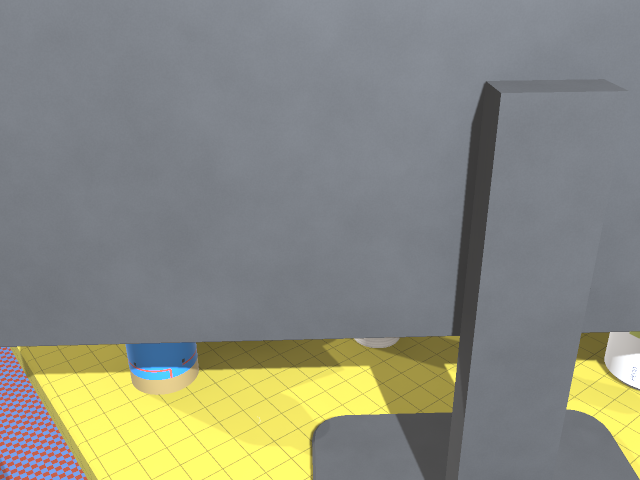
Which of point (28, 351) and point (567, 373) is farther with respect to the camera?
point (28, 351)

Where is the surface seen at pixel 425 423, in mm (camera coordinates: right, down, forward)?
(79, 137, 480)

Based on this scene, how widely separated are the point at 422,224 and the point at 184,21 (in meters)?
0.149

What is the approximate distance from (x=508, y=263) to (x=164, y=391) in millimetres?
330

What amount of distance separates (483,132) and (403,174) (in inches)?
1.67

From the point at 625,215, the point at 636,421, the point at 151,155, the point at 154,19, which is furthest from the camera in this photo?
the point at 636,421

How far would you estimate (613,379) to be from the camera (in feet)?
1.777

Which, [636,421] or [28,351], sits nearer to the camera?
[636,421]

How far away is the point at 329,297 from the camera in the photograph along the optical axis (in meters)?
0.344

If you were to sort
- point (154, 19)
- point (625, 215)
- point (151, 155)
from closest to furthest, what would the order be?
point (154, 19), point (151, 155), point (625, 215)

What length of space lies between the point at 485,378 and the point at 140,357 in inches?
11.51

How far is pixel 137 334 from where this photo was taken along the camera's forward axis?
13.78 inches

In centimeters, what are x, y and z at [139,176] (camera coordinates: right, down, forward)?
(-8.8, -3.1, 31.1)

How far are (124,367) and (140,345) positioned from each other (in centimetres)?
6.7

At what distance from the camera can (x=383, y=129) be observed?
305mm

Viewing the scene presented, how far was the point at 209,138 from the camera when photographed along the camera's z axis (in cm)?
30.4

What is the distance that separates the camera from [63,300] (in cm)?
34.0

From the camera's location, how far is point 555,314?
0.321 m

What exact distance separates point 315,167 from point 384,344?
12.15 inches

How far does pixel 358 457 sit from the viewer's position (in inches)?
17.71

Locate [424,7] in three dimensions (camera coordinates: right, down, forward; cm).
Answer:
(4.6, -10.2, 28.2)

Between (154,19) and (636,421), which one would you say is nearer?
(154,19)

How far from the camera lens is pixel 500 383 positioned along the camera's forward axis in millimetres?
339
